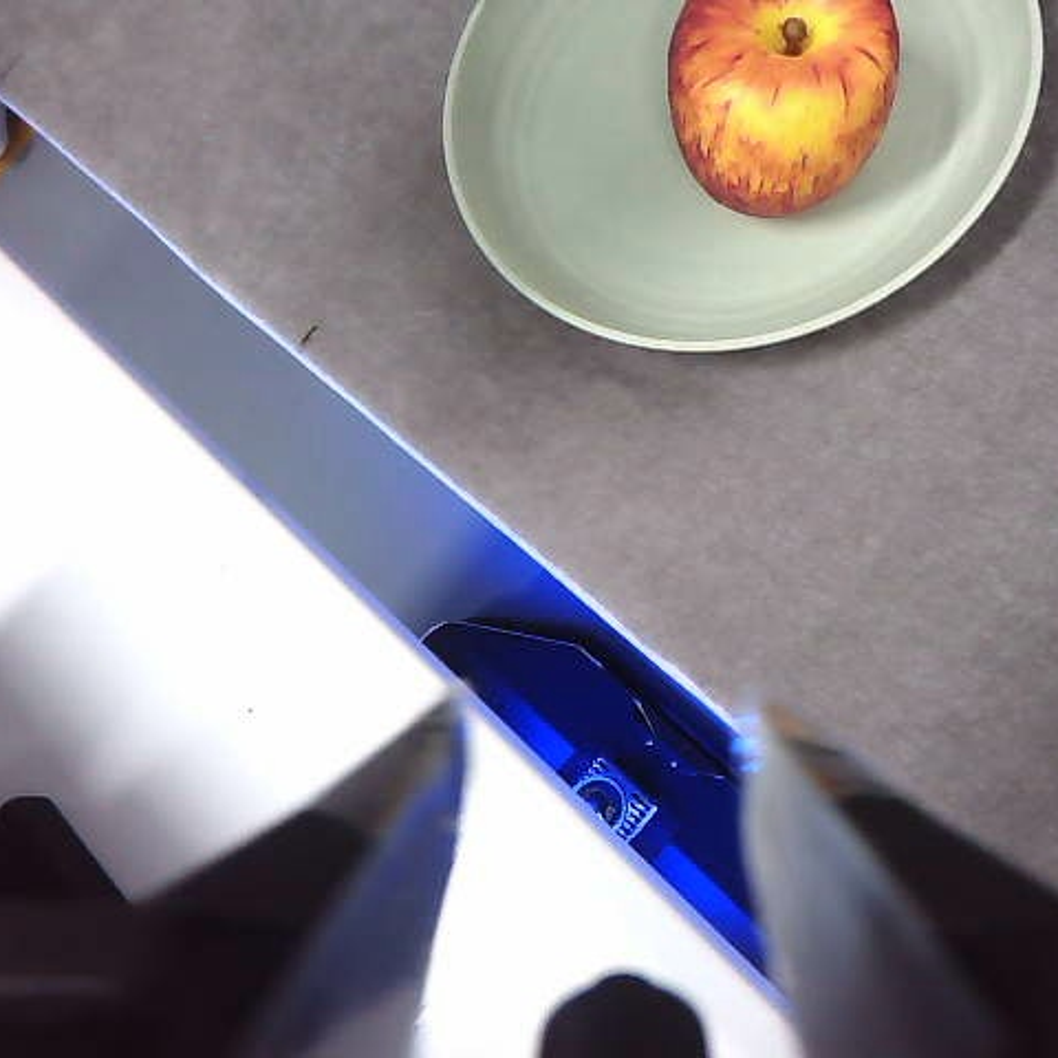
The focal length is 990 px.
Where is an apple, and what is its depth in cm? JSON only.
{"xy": [779, 82], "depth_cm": 28.2}
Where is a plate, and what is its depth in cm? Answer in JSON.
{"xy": [578, 197], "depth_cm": 36.9}
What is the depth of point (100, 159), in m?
0.432
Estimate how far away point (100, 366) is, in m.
0.404
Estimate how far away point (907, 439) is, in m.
0.317
